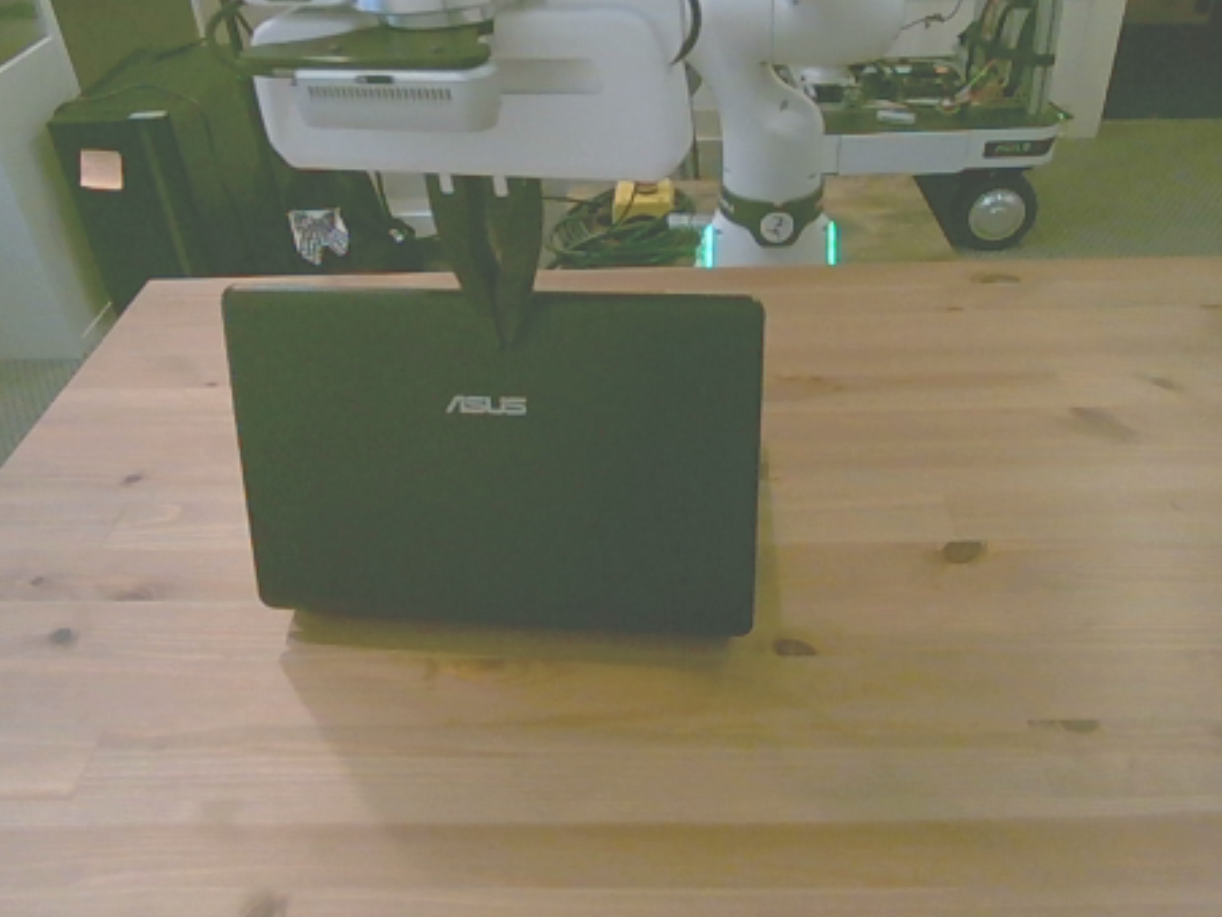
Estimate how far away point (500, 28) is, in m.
0.433
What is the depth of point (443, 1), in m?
0.410
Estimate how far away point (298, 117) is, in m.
0.487
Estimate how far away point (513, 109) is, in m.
0.451
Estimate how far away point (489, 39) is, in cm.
43.4
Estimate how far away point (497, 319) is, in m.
0.529
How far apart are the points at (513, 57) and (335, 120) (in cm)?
9.6
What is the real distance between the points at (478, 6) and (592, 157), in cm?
7.8
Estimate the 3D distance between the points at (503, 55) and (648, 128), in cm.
6.9
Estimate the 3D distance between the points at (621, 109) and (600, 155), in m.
0.023
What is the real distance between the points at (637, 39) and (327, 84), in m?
0.149
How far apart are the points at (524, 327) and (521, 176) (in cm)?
8.7
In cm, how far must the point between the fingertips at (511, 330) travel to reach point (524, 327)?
1.1
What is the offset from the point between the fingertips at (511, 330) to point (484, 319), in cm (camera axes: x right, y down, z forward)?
-1.2, -0.5, -1.3
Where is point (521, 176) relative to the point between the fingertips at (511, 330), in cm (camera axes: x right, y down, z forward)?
1.2, -6.8, -6.4
